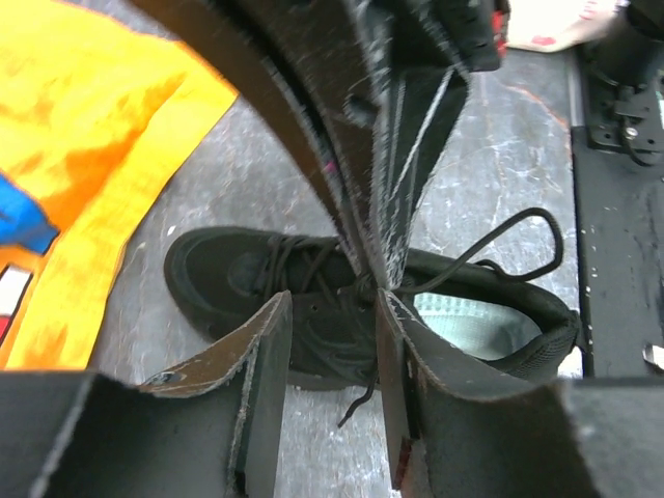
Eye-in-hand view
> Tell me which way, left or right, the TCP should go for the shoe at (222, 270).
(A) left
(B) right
(A)
